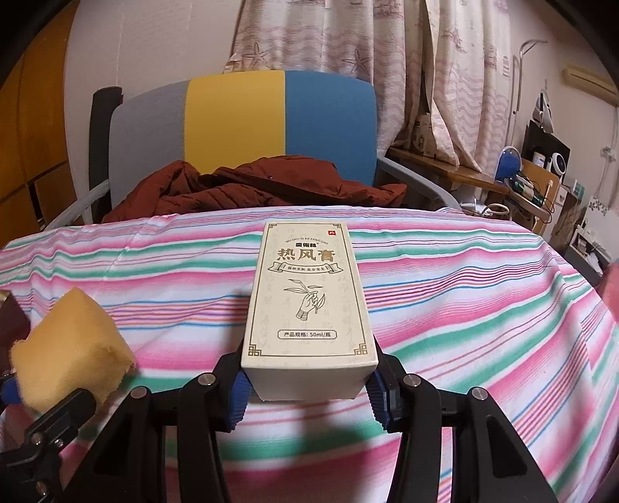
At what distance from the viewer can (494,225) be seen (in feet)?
1.319

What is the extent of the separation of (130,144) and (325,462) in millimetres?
1068

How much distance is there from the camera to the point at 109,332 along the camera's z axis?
0.284ft

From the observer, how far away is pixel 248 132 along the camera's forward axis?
72.6 centimetres

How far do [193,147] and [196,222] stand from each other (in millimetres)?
604

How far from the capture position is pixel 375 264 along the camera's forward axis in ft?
0.843

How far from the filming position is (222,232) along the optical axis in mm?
288

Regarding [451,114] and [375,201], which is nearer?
[375,201]

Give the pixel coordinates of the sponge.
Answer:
[73, 348]

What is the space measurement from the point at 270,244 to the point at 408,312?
0.466 ft

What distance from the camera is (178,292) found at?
0.197 m

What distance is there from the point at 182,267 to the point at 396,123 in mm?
1145

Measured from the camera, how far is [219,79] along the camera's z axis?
24.72 inches

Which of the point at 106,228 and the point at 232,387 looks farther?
the point at 106,228

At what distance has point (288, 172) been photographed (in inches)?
18.13

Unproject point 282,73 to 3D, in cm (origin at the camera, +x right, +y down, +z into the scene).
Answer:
(-9.7, -75.1, 67.1)

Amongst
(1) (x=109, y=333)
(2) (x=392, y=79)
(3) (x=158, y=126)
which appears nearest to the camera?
(1) (x=109, y=333)

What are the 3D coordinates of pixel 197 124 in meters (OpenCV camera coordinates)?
(-0.394, -0.526, 0.674)
